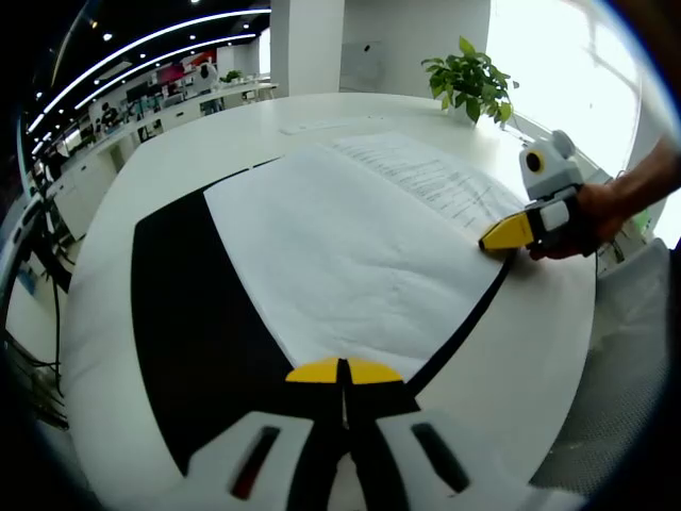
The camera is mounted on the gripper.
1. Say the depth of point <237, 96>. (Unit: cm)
335.2 cm
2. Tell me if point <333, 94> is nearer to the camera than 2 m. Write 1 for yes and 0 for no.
1
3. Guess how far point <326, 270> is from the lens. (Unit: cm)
16.4 cm
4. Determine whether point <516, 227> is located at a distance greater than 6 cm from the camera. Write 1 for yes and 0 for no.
1
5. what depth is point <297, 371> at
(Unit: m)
0.092 m
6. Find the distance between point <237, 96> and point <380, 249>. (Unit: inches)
198.2 in
